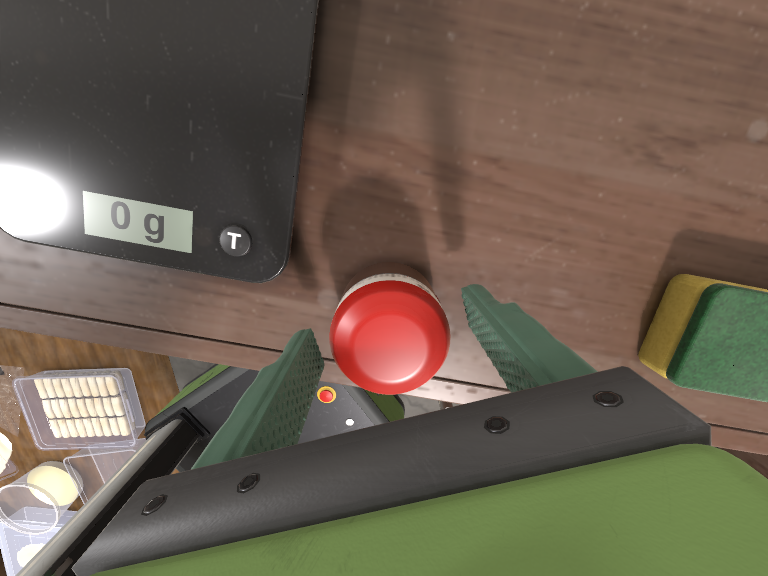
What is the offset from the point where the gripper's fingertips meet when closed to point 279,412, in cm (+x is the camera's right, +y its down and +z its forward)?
(-4.2, 2.4, -6.2)

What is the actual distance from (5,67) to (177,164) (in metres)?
0.091

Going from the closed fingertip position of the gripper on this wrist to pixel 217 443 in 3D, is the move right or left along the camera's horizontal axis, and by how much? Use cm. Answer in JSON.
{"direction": "left", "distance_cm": 5.4}

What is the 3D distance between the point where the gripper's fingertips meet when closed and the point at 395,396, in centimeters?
92.1

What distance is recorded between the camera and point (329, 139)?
19.4 cm

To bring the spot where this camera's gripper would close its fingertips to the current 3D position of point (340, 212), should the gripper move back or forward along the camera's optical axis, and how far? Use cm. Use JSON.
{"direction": "forward", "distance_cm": 2.1}

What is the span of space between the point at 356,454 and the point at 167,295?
0.207m

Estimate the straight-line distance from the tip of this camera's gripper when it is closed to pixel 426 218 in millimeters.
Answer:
72

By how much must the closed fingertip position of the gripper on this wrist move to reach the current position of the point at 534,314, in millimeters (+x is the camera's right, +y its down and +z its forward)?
(96, -4, 38)

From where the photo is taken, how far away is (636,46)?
181 mm

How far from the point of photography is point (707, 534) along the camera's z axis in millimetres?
38

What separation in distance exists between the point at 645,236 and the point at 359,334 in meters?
0.189

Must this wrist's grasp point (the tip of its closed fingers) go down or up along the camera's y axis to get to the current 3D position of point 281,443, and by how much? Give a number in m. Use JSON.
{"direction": "down", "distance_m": 0.032}

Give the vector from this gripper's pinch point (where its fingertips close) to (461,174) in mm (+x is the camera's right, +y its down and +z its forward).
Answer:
(42, -89, 15)

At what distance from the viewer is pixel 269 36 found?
165 millimetres

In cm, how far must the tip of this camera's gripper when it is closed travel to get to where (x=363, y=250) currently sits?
5.5

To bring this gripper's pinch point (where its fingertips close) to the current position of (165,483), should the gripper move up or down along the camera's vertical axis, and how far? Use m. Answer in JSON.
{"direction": "down", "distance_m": 0.022}

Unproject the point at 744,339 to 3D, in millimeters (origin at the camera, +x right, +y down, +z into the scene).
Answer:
(207, 30, 192)

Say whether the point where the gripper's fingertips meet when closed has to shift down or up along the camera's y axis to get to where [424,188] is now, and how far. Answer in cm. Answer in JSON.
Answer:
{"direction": "up", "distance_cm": 8.2}

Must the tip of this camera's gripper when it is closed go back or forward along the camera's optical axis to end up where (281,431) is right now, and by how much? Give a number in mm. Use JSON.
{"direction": "back", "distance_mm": 65}
